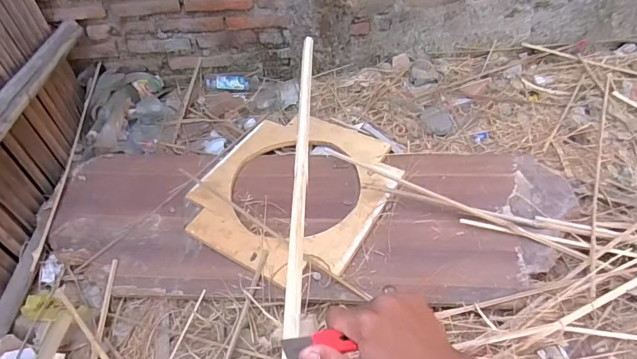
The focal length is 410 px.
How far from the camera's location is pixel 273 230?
37.88 inches

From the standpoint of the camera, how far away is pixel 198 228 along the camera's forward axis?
0.976 meters

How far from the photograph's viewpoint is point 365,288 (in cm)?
85.4

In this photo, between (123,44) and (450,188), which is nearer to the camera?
(450,188)

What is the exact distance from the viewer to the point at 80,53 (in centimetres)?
133.4

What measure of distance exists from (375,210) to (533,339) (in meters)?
0.407

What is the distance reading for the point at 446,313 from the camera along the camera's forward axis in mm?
812

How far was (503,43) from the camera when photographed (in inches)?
57.14

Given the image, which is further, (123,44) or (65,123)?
(123,44)

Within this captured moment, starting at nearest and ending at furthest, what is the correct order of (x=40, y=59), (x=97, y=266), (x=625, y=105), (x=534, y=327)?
1. (x=534, y=327)
2. (x=97, y=266)
3. (x=40, y=59)
4. (x=625, y=105)

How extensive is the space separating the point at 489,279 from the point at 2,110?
3.661 ft

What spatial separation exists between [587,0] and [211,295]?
58.53 inches

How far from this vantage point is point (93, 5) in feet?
4.115

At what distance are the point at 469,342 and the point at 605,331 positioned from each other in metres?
0.288

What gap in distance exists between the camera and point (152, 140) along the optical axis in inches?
48.70

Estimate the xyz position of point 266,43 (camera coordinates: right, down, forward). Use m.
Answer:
(-0.173, -0.446, 1.352)

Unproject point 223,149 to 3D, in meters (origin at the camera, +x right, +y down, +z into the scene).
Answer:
(-0.282, -0.089, 1.209)

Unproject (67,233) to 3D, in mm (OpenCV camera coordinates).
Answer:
(-618, 134, 996)

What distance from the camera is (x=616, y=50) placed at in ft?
4.723

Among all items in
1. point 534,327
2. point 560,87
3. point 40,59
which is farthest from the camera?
point 560,87

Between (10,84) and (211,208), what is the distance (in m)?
0.548

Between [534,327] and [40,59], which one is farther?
[40,59]

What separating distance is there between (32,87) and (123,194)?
1.103ft
